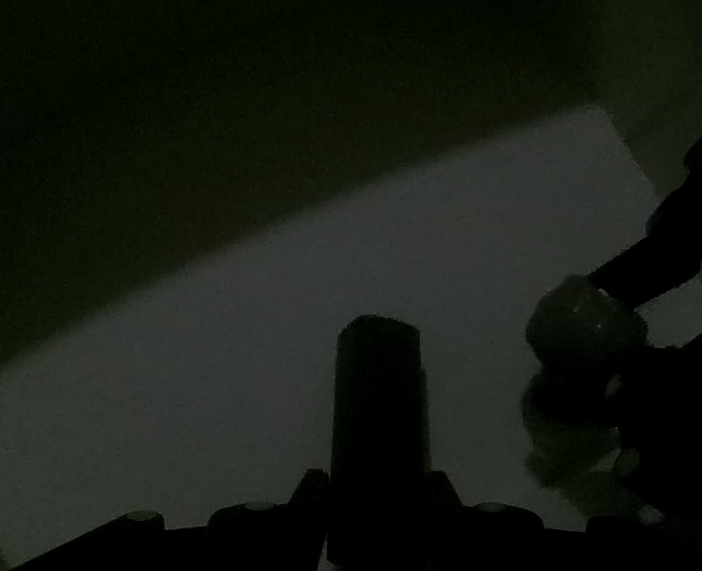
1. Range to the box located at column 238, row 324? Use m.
0.198 meters
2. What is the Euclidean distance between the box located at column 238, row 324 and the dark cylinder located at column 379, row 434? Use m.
0.076 meters
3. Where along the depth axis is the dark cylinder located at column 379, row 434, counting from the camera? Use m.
0.148 meters
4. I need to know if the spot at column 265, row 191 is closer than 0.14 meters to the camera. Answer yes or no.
no
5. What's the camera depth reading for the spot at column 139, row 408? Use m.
0.185 meters
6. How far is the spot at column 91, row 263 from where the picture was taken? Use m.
0.194 meters
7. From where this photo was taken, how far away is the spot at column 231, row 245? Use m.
0.205 meters
